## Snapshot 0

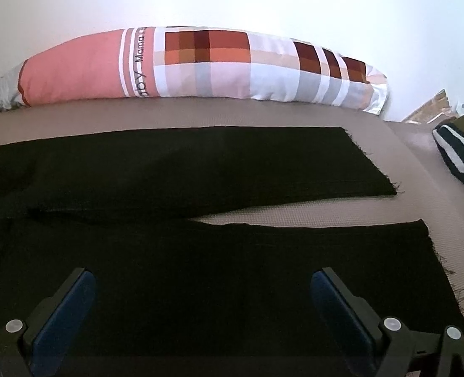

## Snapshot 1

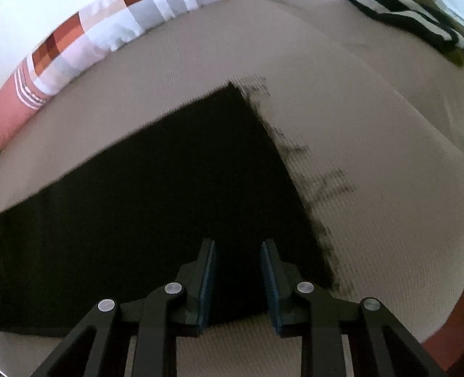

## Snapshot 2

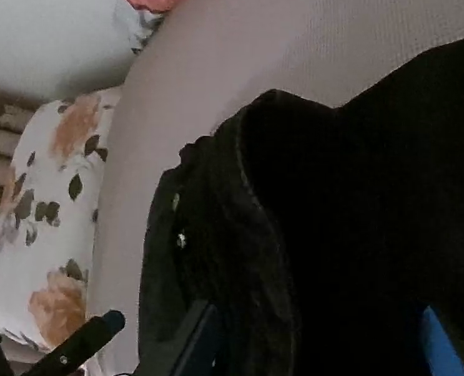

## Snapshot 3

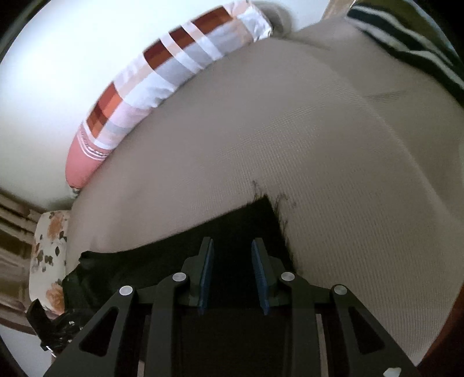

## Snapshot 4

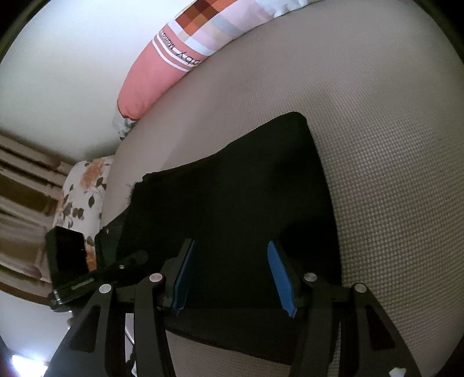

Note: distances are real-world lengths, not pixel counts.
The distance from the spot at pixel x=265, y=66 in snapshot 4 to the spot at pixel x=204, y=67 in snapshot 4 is 21 cm.
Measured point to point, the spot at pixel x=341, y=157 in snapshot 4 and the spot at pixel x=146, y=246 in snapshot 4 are 25 cm apart.
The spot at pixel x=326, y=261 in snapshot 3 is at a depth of 12 cm.
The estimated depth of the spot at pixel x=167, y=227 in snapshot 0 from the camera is 27 cm.
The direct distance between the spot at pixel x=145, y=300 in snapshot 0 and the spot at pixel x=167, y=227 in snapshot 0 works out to 9 cm.
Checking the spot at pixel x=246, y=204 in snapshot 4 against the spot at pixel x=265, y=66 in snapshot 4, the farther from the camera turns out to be the spot at pixel x=265, y=66 in snapshot 4.
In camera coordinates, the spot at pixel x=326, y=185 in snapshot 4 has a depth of 12 cm.
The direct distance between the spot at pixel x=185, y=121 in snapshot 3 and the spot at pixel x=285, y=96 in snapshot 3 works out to 18 cm.
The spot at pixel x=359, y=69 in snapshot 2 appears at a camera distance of 19 cm.
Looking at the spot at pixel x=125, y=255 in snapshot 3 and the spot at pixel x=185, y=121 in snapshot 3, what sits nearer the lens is the spot at pixel x=125, y=255 in snapshot 3.
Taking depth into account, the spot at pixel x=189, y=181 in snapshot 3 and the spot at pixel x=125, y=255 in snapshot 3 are 17 cm apart.
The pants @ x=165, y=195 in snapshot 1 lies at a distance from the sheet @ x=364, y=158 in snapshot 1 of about 16 cm.
